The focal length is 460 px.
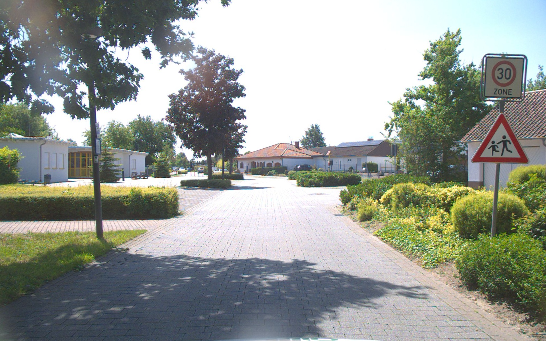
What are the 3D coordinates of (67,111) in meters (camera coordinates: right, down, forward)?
(-3.71, -0.94, 8.13)

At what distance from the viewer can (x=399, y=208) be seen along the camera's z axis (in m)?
11.8

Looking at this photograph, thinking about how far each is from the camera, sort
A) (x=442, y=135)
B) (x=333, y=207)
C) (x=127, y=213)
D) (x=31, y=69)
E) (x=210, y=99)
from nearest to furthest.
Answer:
1. (x=31, y=69)
2. (x=127, y=213)
3. (x=333, y=207)
4. (x=442, y=135)
5. (x=210, y=99)

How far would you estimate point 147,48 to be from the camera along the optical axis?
23.8ft

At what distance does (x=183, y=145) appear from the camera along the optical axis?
36366 millimetres

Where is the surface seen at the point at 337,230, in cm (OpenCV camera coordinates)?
(145, 146, 1119)

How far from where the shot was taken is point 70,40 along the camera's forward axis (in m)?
7.92

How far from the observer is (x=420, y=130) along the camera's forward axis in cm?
2756

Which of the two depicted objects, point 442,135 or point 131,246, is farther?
point 442,135

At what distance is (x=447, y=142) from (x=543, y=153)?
7947 millimetres

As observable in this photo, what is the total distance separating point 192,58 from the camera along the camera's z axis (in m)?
7.22

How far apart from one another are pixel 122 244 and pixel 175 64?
378 cm

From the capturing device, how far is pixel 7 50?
7556 millimetres

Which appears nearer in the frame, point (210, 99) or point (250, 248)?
point (250, 248)

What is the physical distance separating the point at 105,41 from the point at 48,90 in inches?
54.2

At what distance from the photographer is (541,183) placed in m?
10.3

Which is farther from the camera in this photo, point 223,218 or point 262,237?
point 223,218

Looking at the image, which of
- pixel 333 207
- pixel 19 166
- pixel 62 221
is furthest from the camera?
pixel 19 166

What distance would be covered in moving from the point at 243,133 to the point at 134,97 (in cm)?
5166

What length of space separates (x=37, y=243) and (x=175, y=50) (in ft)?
16.5

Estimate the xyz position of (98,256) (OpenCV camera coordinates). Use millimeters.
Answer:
(-3138, 1489, 8071)

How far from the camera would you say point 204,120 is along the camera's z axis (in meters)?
34.2

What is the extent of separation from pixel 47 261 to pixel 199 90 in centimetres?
2888
